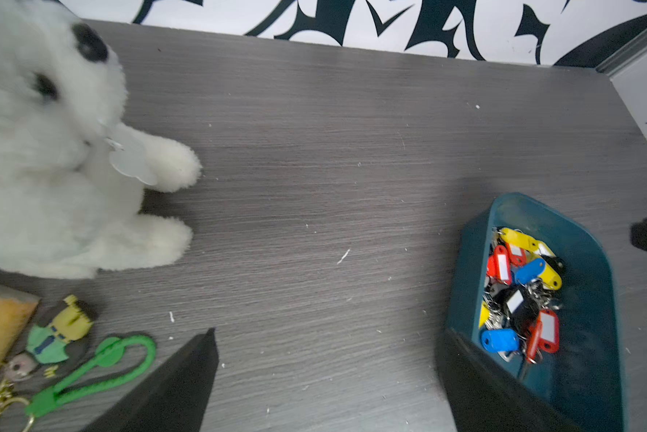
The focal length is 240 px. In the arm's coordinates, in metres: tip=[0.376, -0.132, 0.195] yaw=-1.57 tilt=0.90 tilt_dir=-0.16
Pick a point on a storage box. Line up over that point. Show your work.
Storage box: pixel (577, 378)
Going straight down, the gripper lands at: (290, 334)
Offset right in the picture ≈ 0.315 m
Offset up in the picture ≈ -0.045 m
Picture right, in the arm's axes = (cos(yaw), sin(yaw)) = (cos(-1.57), sin(-1.57)) = (0.001, -1.000)
Picture up, in the arm's axes = (-sin(yaw), cos(yaw)) = (1.000, 0.001)
Move = offset right × picture right + offset up × picture up = 0.315 × (0.001, -1.000) + (-0.045) × (1.000, 0.001) = (-0.045, -0.315) m
Goal = tip + move = (0.376, -0.132) + (-0.045, -0.315) = (0.331, -0.447) m
Distance to move = √((-0.045)² + (-0.315)²) = 0.318 m
Lined up to begin with (within 0.02 m)? 0.318 ≥ 0.02, so no
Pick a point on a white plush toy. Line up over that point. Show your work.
White plush toy: pixel (56, 222)
Going straight down, the gripper lands at: (290, 334)
Offset right in the picture ≈ -0.137 m
Offset up in the picture ≈ 0.056 m
Picture right, in the arm's axes = (cos(yaw), sin(yaw)) = (cos(-1.57), sin(-1.57)) = (0.001, -1.000)
Picture up, in the arm's axes = (-sin(yaw), cos(yaw)) = (1.000, 0.001)
Move = offset right × picture right + offset up × picture up = -0.137 × (0.001, -1.000) + 0.056 × (1.000, 0.001) = (0.056, 0.137) m
Goal = tip + move = (0.376, -0.132) + (0.056, 0.137) = (0.432, 0.005) m
Distance to move = √(0.056² + 0.137²) = 0.148 m
Lined up to begin with (within 0.02 m)? 0.148 ≥ 0.02, so no
